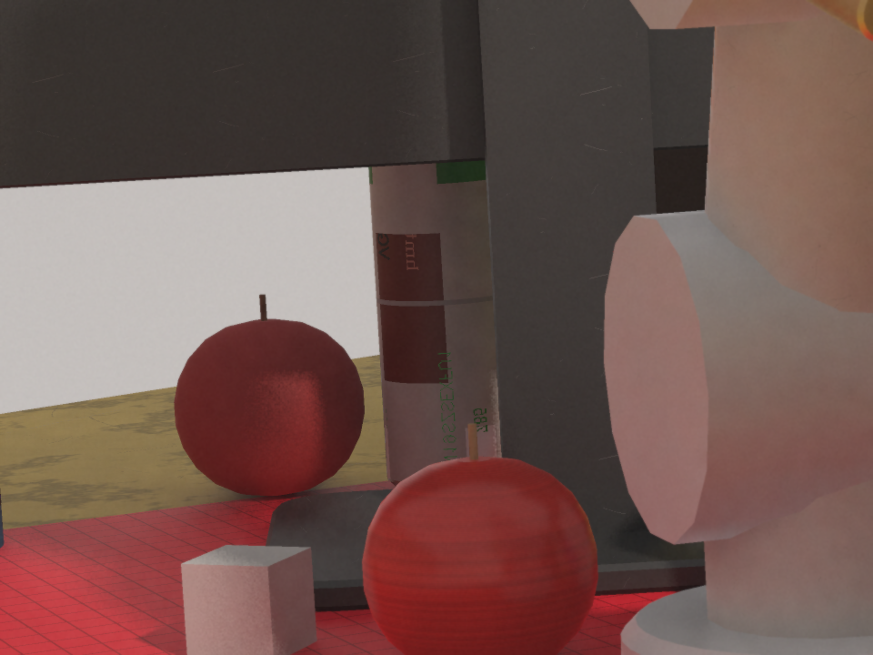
what depth is the cube at (249, 600) at
92.4 cm
From this vantage point, how far off is the can at (434, 313)?
118.4 cm
So how far is the can at (434, 313) from the cube at (249, 600)?
27.9 cm
how far point (25, 24) from point (641, 70)
20.7 cm
I want to know how far point (90, 32) is from the camera.
104.8 cm
Camera distance of point (419, 404)?
119.0 cm
